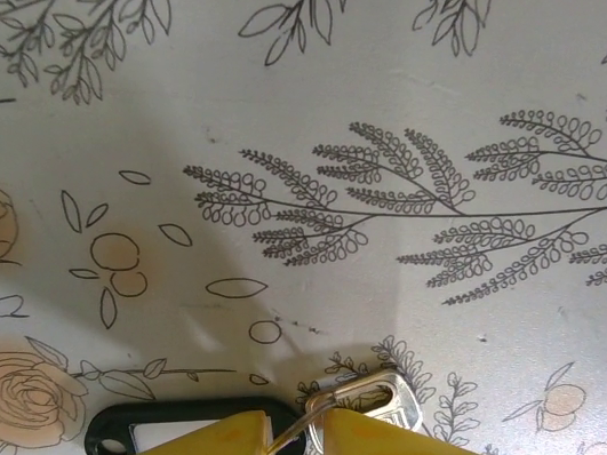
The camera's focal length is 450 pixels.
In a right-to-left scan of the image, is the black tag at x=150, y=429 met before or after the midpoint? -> after
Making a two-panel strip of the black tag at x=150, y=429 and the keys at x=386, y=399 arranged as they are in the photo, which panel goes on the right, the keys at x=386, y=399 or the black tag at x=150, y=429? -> the keys
